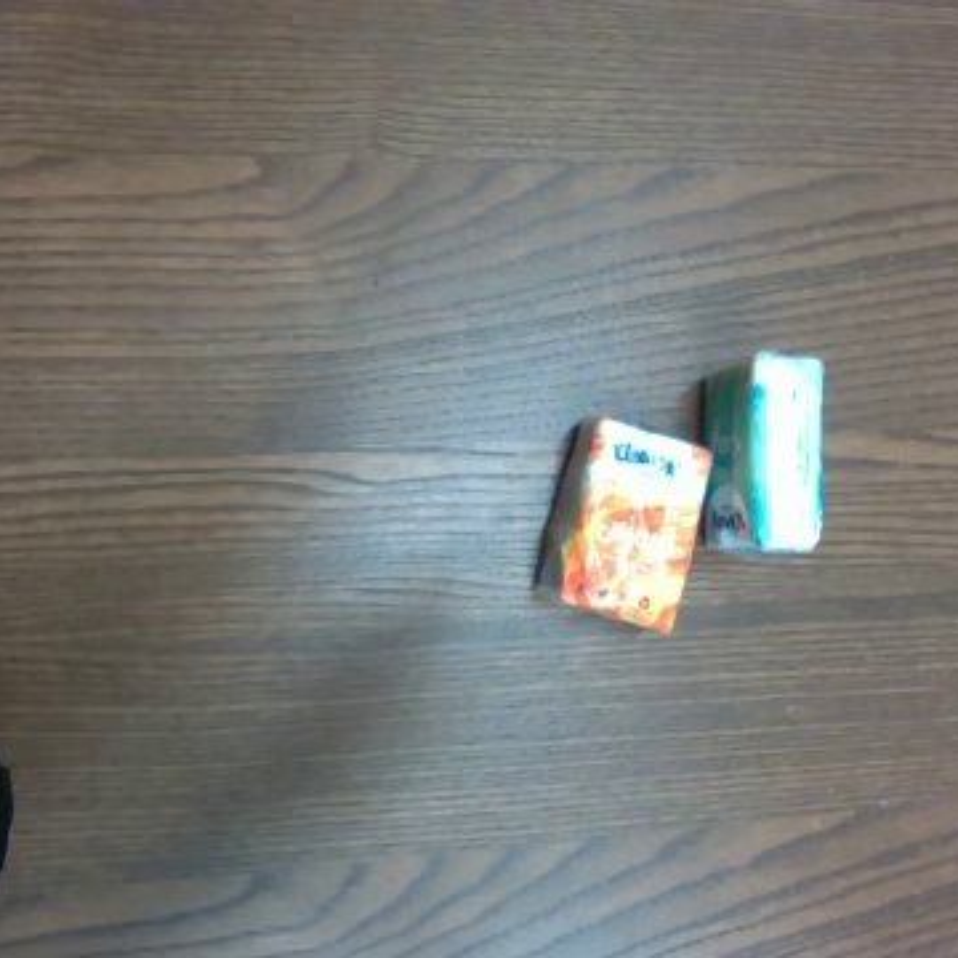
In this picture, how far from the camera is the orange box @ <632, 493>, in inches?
13.2in
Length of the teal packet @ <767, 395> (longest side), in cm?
7.4cm
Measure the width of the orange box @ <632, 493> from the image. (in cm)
5.5cm
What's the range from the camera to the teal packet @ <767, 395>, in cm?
32.4cm
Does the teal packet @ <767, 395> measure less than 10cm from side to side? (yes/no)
Yes
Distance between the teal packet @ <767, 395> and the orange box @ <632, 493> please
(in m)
0.062m
